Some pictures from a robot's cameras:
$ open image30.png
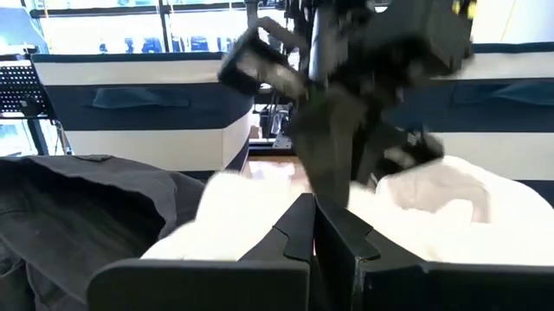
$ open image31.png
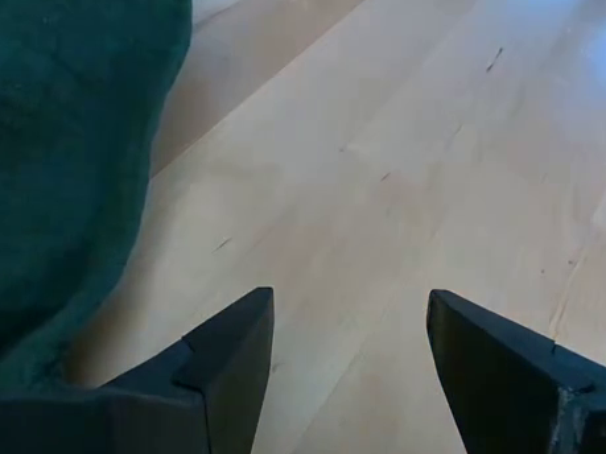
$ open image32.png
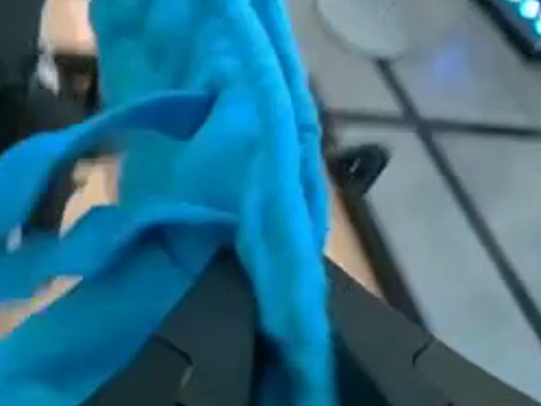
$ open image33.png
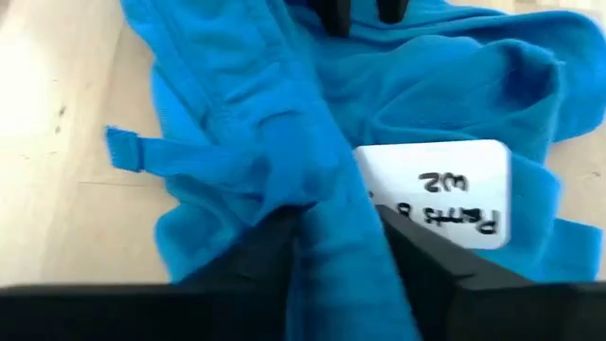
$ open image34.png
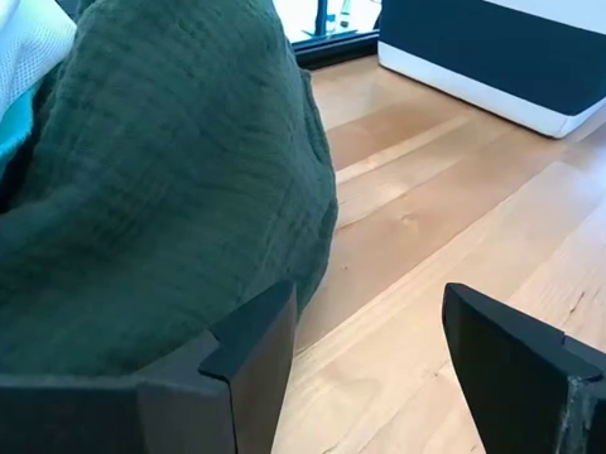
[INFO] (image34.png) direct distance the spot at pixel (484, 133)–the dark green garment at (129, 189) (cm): 33.0
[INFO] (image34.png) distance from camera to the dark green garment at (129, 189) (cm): 12.6
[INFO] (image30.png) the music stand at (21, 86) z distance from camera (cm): 182.6
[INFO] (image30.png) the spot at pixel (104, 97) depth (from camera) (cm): 37.8
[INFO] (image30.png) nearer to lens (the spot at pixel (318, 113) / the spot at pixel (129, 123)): spot at pixel (318, 113)
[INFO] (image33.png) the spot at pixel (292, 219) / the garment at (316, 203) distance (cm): 0.8
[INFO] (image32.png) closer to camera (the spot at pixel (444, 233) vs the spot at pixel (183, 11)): spot at pixel (183, 11)
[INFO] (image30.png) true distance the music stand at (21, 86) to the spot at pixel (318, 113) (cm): 242.8
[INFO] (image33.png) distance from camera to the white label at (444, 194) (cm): 9.4
